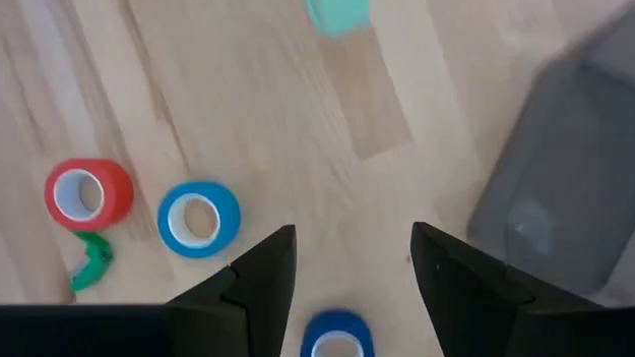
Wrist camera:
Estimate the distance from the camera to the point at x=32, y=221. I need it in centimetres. 29.7 cm
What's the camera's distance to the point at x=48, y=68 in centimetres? 28.9 cm
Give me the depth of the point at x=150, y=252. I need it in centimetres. 29.1 cm
